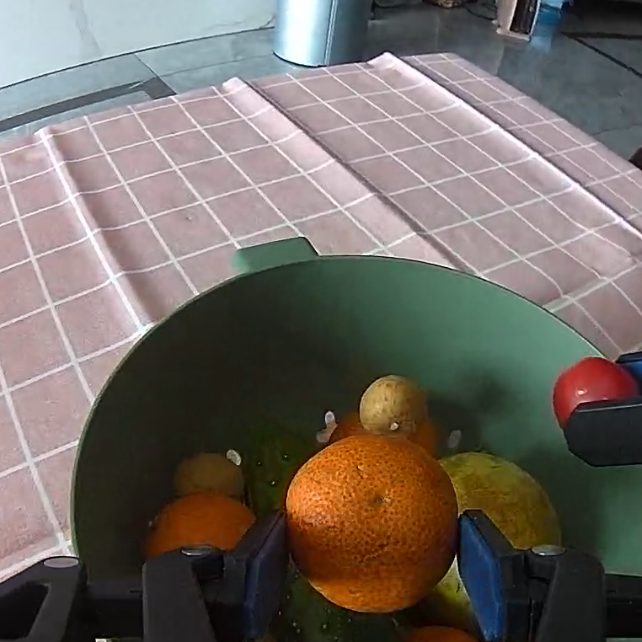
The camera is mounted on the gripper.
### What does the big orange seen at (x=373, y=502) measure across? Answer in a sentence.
The big orange seen at (x=373, y=502) has a width of 1.5 inches.

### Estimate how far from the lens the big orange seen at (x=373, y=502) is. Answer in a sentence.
Measured from the camera, the big orange seen at (x=373, y=502) is 5.3 inches away.

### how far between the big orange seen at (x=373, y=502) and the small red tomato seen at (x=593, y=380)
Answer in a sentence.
Going straight from the big orange seen at (x=373, y=502) to the small red tomato seen at (x=593, y=380) covers 2.8 inches.

